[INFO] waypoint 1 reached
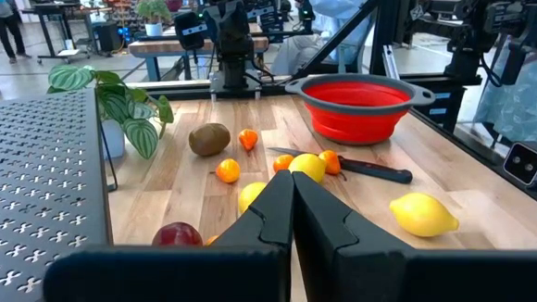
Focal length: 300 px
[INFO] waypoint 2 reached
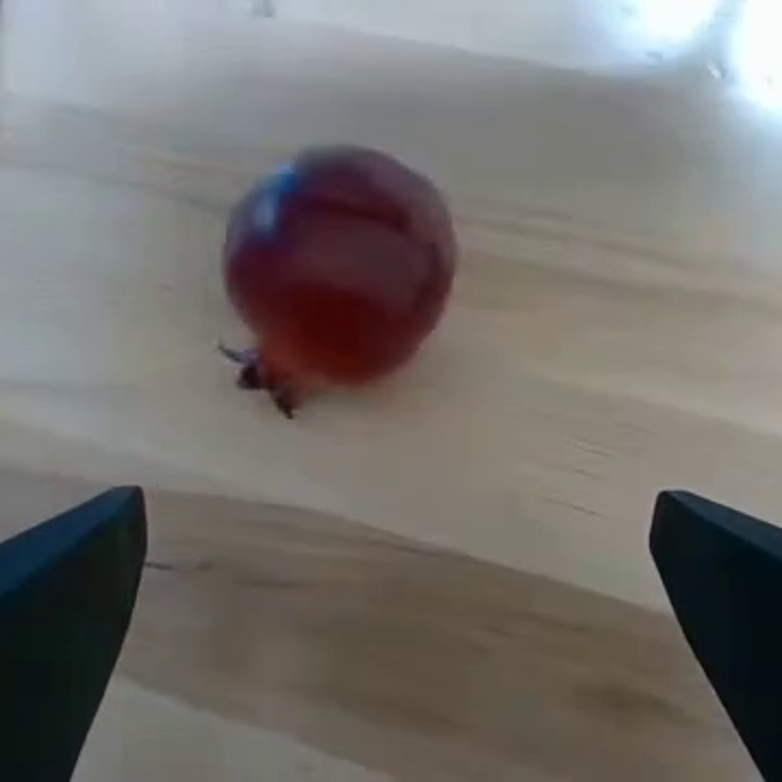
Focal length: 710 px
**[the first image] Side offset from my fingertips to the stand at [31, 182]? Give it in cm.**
13.9 cm left

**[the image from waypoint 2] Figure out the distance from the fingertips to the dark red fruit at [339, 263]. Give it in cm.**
About 5.0 cm

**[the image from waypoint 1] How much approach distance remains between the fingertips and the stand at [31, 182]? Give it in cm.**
About 4.8 cm

